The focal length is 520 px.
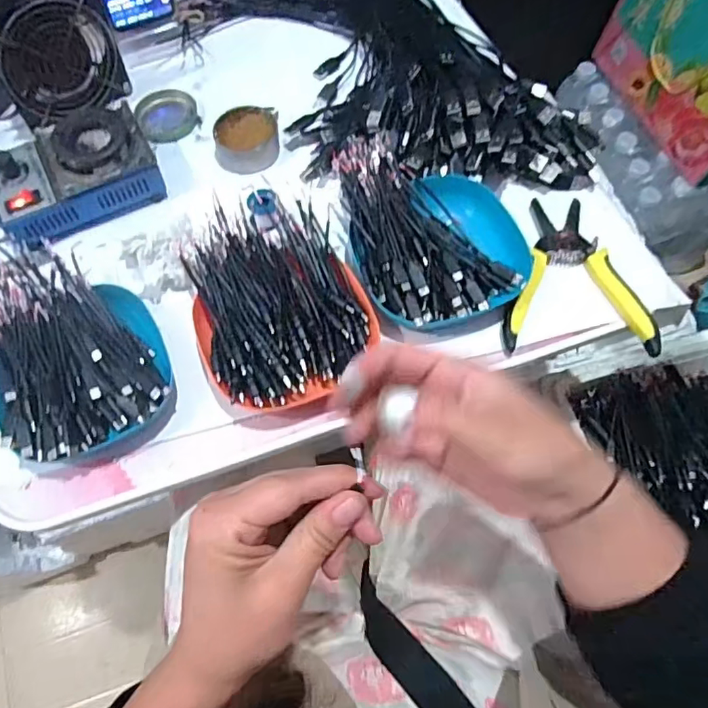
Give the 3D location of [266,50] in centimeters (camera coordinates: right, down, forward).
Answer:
(-10.2, -34.0, 60.0)

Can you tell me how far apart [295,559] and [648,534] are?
19.9 cm

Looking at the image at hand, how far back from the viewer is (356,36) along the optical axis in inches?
24.08

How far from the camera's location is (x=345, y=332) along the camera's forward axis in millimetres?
414

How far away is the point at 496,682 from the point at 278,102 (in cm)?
56.5

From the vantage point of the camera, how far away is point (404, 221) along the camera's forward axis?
0.455 metres

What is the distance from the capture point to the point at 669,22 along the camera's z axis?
859 millimetres

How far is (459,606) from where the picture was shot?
425 mm

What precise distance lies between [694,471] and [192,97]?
69.5 centimetres

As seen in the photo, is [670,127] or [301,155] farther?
[670,127]

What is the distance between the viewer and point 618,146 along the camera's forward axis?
0.953 m

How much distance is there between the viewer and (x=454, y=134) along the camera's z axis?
0.497m

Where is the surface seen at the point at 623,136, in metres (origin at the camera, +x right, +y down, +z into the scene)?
(0.441, -0.360, 0.951)

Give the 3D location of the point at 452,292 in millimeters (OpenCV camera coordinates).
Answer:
(76, -48, 434)

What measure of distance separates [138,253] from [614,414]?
0.579 metres

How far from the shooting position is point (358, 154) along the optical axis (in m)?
0.475

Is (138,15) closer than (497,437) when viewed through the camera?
No

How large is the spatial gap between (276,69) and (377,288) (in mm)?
320

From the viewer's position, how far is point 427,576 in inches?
17.41

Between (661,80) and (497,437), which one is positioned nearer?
(497,437)

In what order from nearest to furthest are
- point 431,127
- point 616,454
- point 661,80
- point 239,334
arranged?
point 239,334
point 431,127
point 616,454
point 661,80

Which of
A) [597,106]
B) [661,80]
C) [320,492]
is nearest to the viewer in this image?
[320,492]

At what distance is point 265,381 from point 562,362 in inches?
20.22
